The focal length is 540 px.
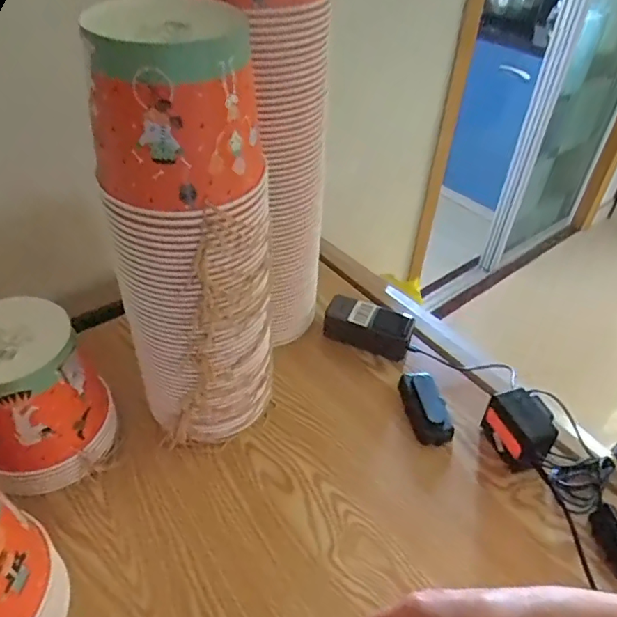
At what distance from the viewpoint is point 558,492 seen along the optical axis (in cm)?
64.7

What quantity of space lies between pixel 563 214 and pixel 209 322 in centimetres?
242.4

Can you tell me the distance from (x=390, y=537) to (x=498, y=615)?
0.249 m

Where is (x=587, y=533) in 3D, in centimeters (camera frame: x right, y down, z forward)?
(32.6, 26.3, 63.0)

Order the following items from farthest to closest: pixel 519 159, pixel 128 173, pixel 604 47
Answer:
pixel 519 159, pixel 604 47, pixel 128 173

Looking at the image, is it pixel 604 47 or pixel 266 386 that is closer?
pixel 266 386

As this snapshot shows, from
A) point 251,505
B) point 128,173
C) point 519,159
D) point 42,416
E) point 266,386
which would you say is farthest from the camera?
point 519,159

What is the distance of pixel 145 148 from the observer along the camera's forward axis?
43.0 centimetres

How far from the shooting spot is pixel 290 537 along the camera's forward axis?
600 mm

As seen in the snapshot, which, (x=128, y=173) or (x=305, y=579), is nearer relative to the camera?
(x=128, y=173)

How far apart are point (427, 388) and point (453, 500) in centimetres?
14.9

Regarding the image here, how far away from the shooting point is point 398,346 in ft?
2.573

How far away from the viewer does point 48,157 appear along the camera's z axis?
0.806m

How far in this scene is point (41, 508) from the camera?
0.607 metres

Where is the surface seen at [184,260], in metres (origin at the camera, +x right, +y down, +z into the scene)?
(-0.115, -0.044, 0.497)

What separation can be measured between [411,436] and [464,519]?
0.119 m

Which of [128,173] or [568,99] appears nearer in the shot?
[128,173]

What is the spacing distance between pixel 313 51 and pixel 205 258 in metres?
0.239

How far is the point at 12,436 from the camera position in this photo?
56.1 centimetres

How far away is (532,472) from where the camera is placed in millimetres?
665

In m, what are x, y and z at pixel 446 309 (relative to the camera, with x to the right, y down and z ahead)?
(0.509, 0.004, 1.995)

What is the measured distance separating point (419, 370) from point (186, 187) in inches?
18.14

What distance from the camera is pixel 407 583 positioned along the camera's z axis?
1.879ft
